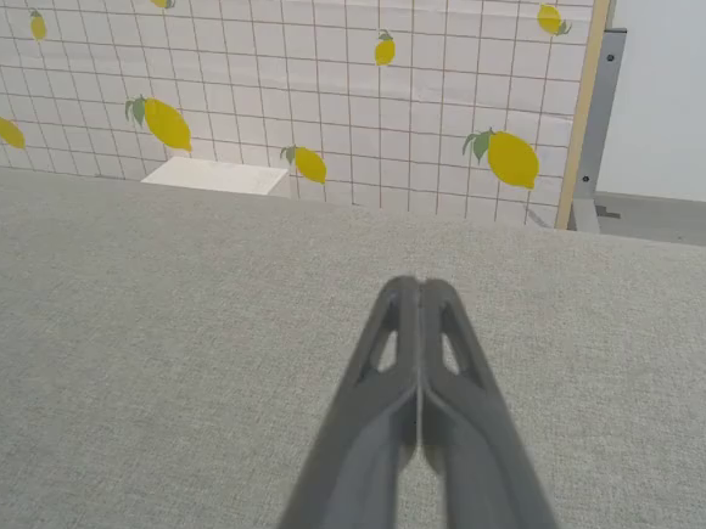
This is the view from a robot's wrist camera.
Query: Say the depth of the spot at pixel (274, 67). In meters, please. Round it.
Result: I'd estimate 0.94 m.
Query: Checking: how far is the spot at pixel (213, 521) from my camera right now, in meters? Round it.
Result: 0.25 m from the camera.
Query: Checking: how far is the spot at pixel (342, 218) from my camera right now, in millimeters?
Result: Roughly 453 mm.
